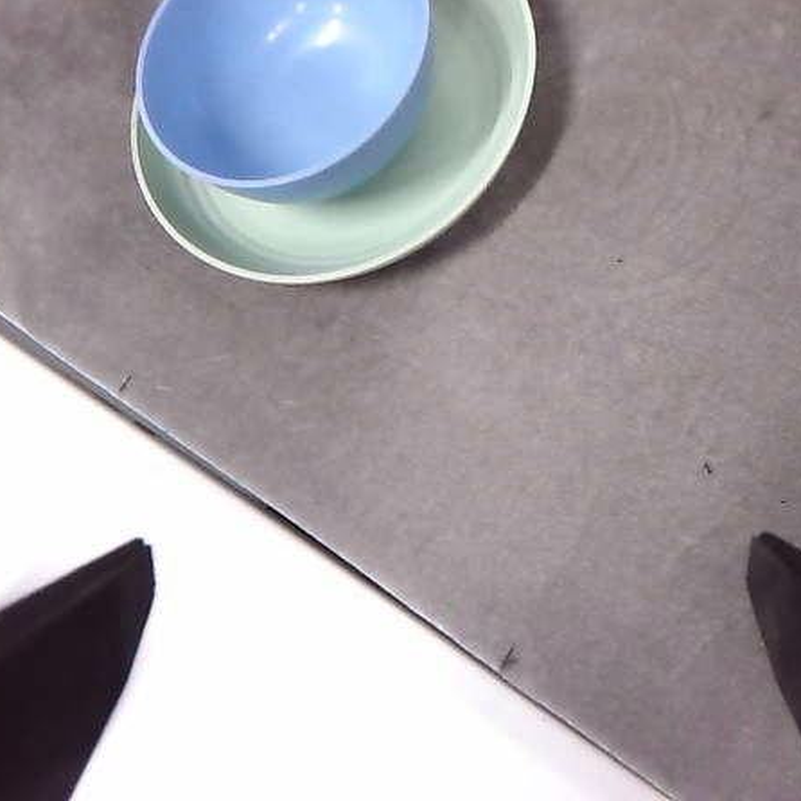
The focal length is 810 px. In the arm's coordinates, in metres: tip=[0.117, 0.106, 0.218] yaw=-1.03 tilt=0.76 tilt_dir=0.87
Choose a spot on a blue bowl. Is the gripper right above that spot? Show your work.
Blue bowl: pixel (282, 65)
Spot straight below the gripper: (605, 618)
Gap right in the image ~ -0.140 m
Gap up in the image ~ 0.259 m
Image right, in the arm's axes = (cos(yaw), sin(yaw)) = (cos(-1.03), sin(-1.03)) = (0.515, -0.857)
Image up, in the arm's axes = (-sin(yaw), cos(yaw)) = (0.857, 0.515)
Move = gap right * image right + gap up * image up = -0.140 * (0.515, -0.857) + 0.259 * (0.857, 0.515) = (0.150, 0.253) m
Goal = tip + move = (0.117, 0.106) + (0.150, 0.253) = (0.267, 0.359) m
Length of the move = sqrt(0.150**2 + 0.253**2) = 0.294 m
Lined up (within 0.02 m)? 0.294 >= 0.02, so no
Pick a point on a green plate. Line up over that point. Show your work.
Green plate: pixel (334, 239)
Spot straight below the gripper: (605, 618)
Gap right in the image ~ -0.114 m
Gap up in the image ~ 0.169 m
Image right, in the arm's axes = (cos(yaw), sin(yaw)) = (cos(-1.03), sin(-1.03)) = (0.515, -0.857)
Image up, in the arm's axes = (-sin(yaw), cos(yaw)) = (0.857, 0.515)
Move = gap right * image right + gap up * image up = -0.114 * (0.515, -0.857) + 0.169 * (0.857, 0.515) = (0.086, 0.185) m
Goal = tip + move = (0.117, 0.106) + (0.086, 0.185) = (0.203, 0.291) m
Length of the move = sqrt(0.086**2 + 0.185**2) = 0.204 m
Lined up before moving (within 0.02 m)? 0.204 >= 0.02, so no
